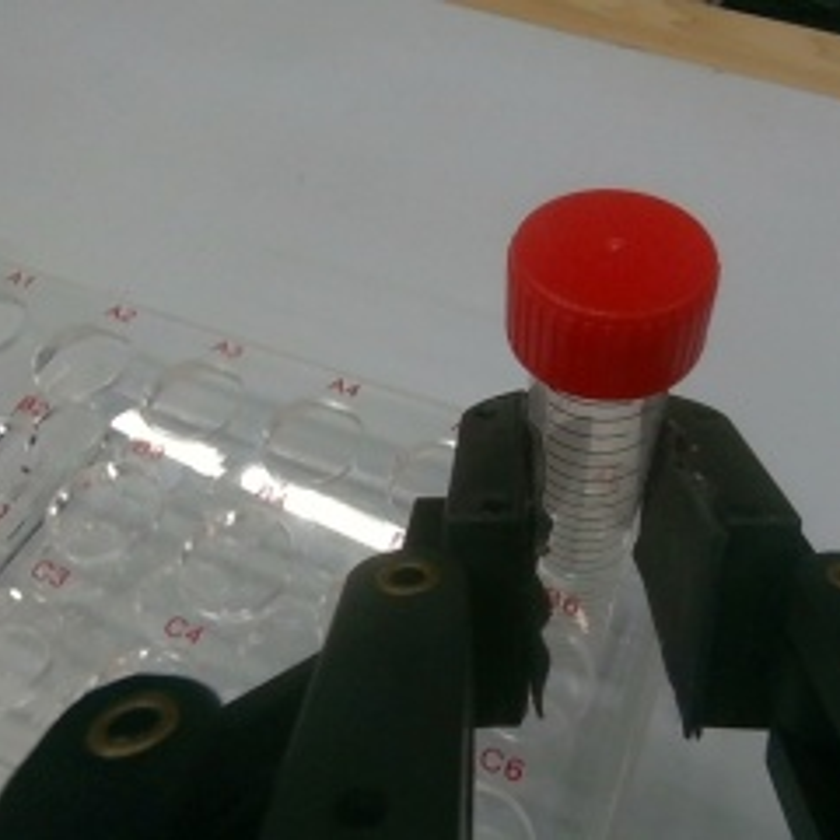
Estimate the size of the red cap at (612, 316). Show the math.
True size: about 1.7 cm
Edge pixels: (612, 190), (612, 397)
Apparent size = 397 - 190 = 207 px
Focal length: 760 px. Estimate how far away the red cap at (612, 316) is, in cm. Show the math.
Depth = focal length * true size / apparent size = 760 * 1.7 / 207 = 6.2 cm
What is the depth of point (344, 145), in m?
0.293
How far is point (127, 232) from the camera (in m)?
0.261
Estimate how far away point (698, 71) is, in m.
0.329
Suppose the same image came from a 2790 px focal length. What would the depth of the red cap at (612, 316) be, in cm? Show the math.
Depth = focal length * true size / apparent size = 2790 * 1.7 / 207 = 22.9 cm
